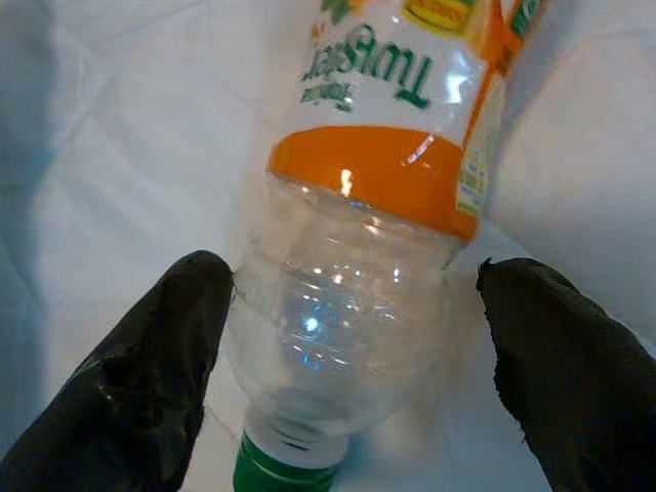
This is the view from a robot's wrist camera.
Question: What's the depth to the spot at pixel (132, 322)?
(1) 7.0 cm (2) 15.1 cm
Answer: 1

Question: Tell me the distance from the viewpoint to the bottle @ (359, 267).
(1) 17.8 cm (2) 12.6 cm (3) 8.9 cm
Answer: 3

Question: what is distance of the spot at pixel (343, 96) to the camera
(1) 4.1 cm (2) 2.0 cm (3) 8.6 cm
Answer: 3

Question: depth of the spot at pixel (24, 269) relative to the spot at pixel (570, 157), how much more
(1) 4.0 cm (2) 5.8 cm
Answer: 2

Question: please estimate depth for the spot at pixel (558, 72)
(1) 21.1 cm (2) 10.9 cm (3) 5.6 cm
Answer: 2

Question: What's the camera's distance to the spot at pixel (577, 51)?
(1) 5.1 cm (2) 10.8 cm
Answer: 2

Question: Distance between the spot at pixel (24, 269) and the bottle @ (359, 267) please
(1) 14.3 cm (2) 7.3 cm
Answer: 1

